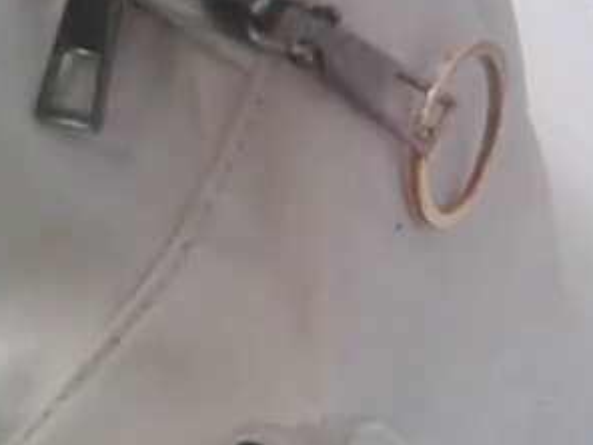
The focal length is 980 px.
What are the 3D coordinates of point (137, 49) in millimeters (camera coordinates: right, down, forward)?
(-29, -31, 181)

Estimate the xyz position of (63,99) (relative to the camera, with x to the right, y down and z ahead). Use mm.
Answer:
(-42, -22, 181)

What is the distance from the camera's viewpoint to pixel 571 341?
0.33 m

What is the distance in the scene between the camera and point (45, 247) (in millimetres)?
178

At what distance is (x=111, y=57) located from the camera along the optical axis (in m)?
0.18

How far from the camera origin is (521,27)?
1.293 feet

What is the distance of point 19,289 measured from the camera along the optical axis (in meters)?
0.18

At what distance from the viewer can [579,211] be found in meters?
0.36

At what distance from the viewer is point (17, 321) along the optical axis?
17.6cm

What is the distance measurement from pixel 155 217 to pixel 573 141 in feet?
0.76

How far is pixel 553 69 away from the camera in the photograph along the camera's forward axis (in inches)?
15.12

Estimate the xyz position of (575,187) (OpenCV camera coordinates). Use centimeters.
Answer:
(10.1, -1.3, 36.0)

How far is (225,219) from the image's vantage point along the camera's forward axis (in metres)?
0.18

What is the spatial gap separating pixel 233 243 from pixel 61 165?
0.03 metres
